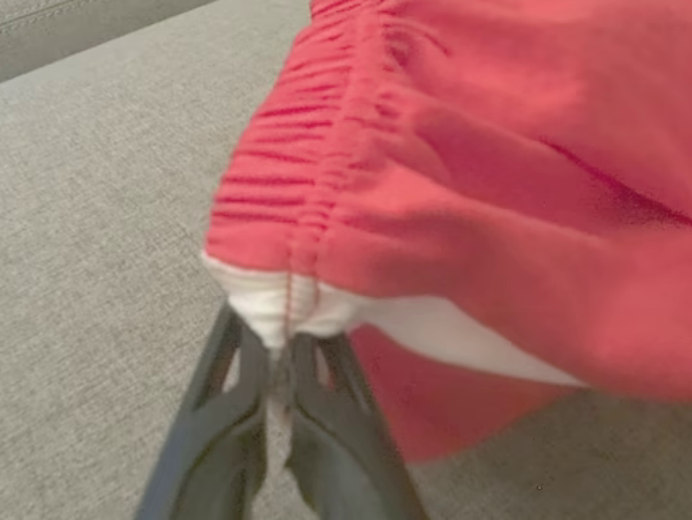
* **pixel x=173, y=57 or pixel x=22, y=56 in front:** pixel x=173, y=57
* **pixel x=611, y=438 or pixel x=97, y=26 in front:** pixel x=611, y=438
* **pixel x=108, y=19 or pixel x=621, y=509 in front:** pixel x=621, y=509
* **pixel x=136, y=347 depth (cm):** 18
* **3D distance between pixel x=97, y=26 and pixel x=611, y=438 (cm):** 46
